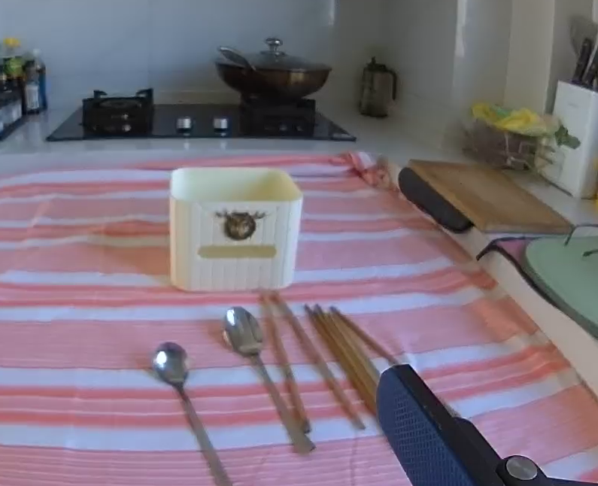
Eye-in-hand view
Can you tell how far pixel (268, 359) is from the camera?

About 477mm

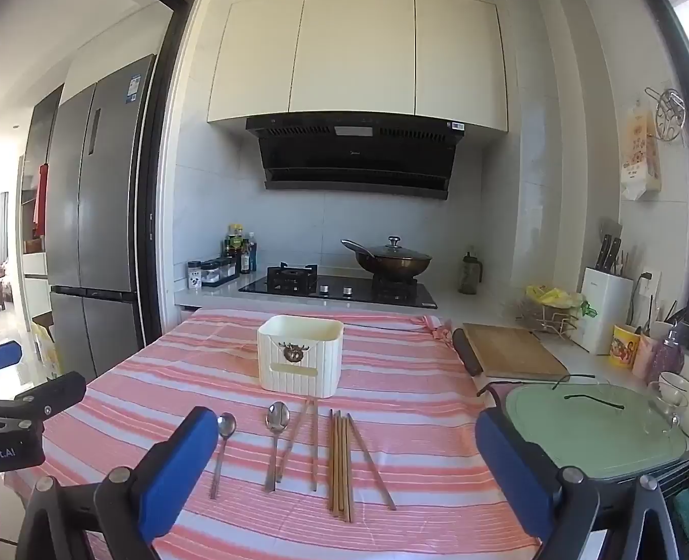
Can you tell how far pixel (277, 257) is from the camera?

About 1606mm

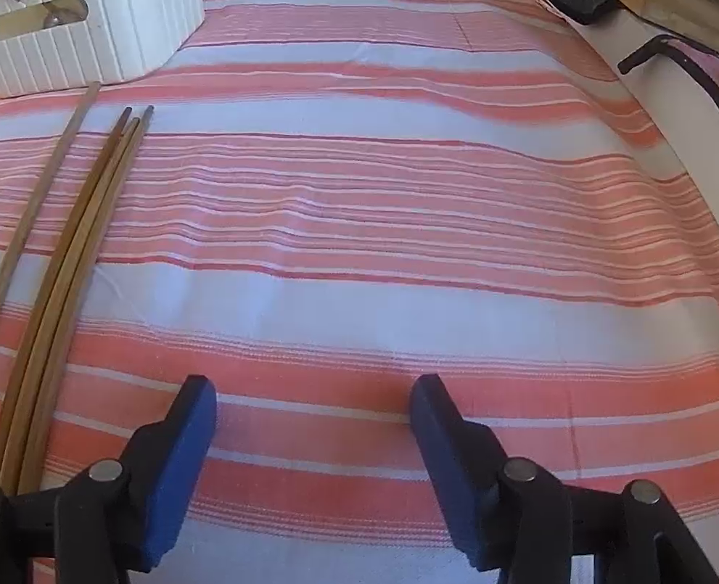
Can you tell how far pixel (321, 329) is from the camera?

About 136mm

